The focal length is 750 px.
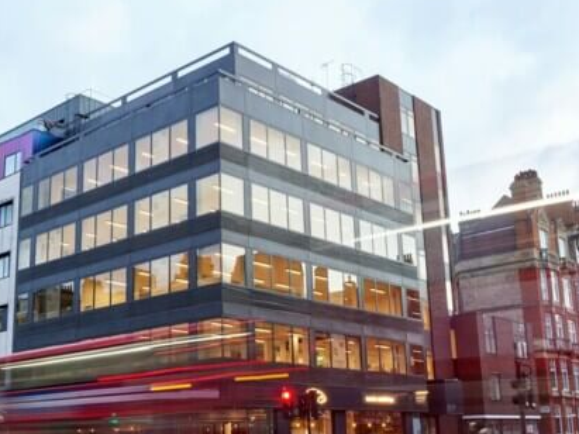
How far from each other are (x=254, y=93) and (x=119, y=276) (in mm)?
12955

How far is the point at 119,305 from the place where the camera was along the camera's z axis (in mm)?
41632

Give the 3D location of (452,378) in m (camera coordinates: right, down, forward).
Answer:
(11.32, 11.22, 52.14)

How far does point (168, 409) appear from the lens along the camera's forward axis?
1766 cm

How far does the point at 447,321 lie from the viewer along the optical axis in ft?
178

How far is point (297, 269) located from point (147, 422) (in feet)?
82.1

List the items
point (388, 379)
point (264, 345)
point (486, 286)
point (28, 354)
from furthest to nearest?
point (486, 286) → point (388, 379) → point (264, 345) → point (28, 354)

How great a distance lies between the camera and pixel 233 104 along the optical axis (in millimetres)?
40559

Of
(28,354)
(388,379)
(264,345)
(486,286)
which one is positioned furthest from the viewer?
(486,286)

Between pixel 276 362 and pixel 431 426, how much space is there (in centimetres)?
1633

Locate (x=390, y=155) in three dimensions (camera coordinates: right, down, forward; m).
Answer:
(6.86, -4.14, 51.67)

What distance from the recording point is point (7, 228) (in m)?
50.3

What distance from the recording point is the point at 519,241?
188 ft

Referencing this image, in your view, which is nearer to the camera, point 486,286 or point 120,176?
point 120,176

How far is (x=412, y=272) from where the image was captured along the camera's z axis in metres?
51.3

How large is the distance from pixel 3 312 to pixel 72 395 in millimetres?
33465

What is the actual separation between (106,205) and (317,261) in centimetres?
1302

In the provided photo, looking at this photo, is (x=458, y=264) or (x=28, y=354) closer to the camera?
(x=28, y=354)

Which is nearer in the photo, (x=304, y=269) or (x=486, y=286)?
(x=304, y=269)

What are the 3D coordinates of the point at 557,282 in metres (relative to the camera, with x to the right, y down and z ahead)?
(22.00, 5.45, 62.91)

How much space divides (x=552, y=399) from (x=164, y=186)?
36.7m

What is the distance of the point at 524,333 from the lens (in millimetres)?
58624

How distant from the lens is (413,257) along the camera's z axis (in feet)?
171
